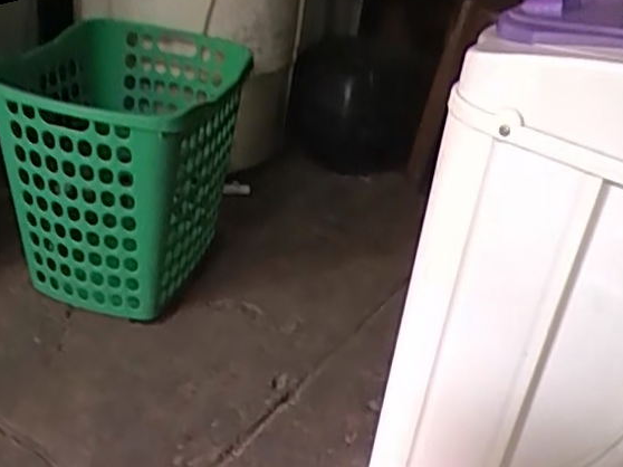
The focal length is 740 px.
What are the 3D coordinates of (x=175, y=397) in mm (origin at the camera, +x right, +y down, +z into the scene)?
(-212, 256, 1163)

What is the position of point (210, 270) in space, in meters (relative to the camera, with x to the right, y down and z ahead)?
(-0.198, 0.073, 1.452)

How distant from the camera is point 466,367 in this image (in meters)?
0.638

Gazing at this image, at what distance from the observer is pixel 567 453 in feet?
1.924

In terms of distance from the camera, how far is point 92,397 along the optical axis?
1112 mm

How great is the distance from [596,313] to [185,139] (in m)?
0.828

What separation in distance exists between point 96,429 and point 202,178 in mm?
484

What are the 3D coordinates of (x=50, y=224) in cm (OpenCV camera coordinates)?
(-42.6, -1.6, 121.0)

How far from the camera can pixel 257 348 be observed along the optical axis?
4.153 feet

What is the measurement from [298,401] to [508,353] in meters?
0.638

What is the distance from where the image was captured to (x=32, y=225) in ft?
4.039

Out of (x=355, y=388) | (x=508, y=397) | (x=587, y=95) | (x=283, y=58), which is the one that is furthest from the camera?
(x=283, y=58)

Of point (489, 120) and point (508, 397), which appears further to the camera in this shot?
point (508, 397)

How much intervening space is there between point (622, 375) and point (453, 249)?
0.154m

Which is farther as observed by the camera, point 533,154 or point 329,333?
point 329,333

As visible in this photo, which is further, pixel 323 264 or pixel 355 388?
pixel 323 264

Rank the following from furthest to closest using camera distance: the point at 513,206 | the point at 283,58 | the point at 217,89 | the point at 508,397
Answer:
1. the point at 283,58
2. the point at 217,89
3. the point at 508,397
4. the point at 513,206

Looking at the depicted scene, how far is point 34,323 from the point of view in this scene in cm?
126.7

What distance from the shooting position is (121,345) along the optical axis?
1233 mm

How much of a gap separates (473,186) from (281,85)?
1.124 metres

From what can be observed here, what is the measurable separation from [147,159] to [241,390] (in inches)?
15.44

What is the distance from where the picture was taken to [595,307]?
528mm

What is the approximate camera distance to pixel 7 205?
4.238 ft
